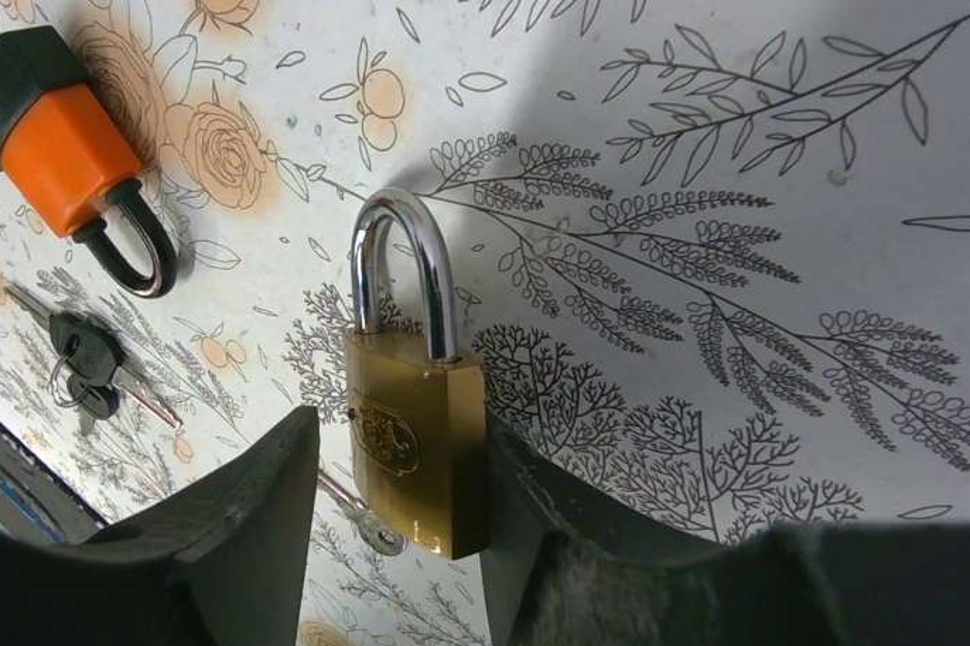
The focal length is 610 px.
Q1. When you look at this photo, can you tell me which of the two, the brass padlock seen at [419, 420] or the orange padlock seen at [36, 120], is positioned farther away from the camera that took it?
A1. the orange padlock

Q2. real length of the brass padlock seen at [419, 420] (cm)? No need to be exact. Say it as you would aloud.
A2. seven centimetres

Q3. Now find how far the orange padlock seen at [36, 120] is from the brass padlock seen at [419, 420]. Give it in cm. No need to be exact. Say it as you would aloud.
A3. thirteen centimetres

